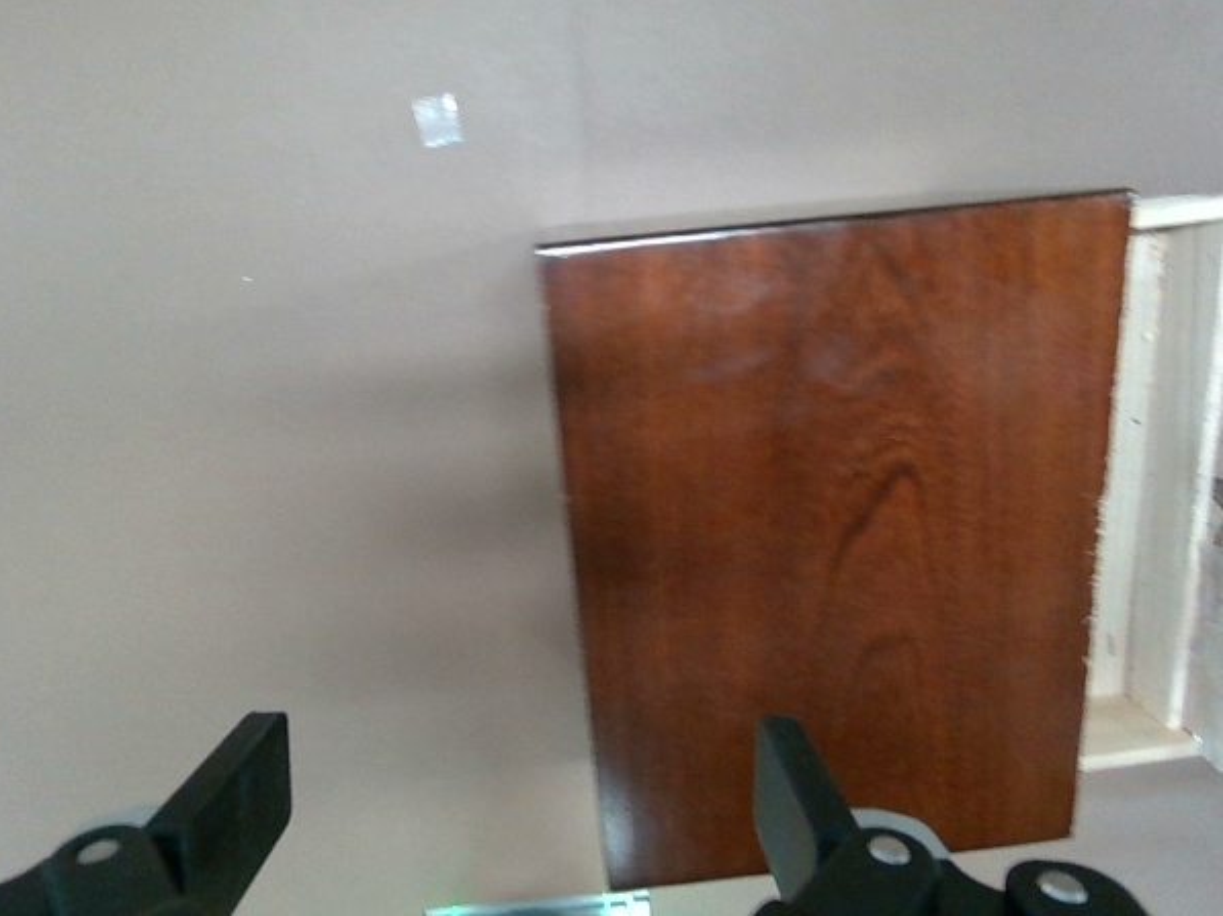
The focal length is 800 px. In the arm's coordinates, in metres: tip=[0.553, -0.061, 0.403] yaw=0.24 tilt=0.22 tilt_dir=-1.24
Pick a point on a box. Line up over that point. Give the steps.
Box: at (834, 527)
Spot straight below the gripper: (546, 347)
Gap right in the picture: about 0.137 m
Gap up in the picture: about -0.048 m
Picture right, in the arm's axes = (cos(yaw), sin(yaw)) = (cos(0.24), sin(0.24)) = (0.971, 0.238)
Picture up, in the arm's axes = (-sin(yaw), cos(yaw)) = (-0.238, 0.971)
Move = gap right * picture right + gap up * picture up = 0.137 * (0.971, 0.238) + (-0.048) * (-0.238, 0.971) = (0.144, -0.014) m
Target = tip + move = (0.553, -0.061) + (0.144, -0.014) = (0.697, -0.075) m
Length of the move = sqrt(0.144^2 + (-0.014)^2) = 0.145 m
Already lined up (within 0.02 m)? 0.145 >= 0.02, so no
